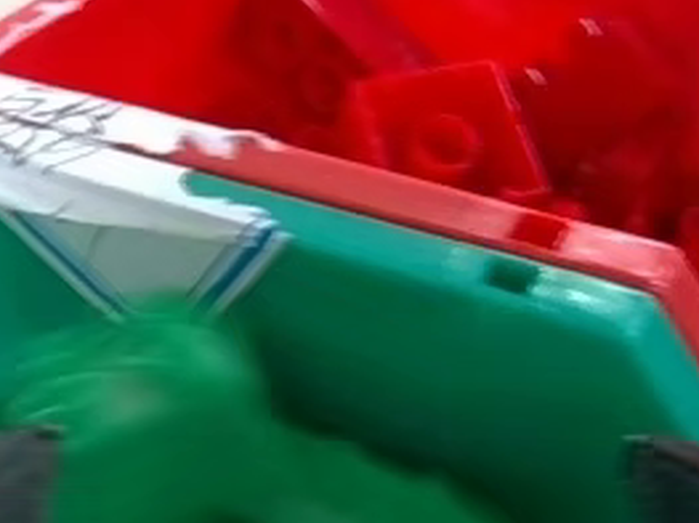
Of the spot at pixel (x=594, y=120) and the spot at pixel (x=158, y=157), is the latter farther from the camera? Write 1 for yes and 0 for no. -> 0
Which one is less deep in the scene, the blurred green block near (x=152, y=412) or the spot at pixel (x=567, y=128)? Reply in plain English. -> The blurred green block near (x=152, y=412).
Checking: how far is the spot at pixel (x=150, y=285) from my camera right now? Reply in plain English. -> Roughly 167 mm from the viewpoint.
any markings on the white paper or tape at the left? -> dark handwritten scribbles
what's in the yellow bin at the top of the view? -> bin is red, not yellow; it has red blocks in it
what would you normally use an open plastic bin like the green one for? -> It's for holding and sorting small items.
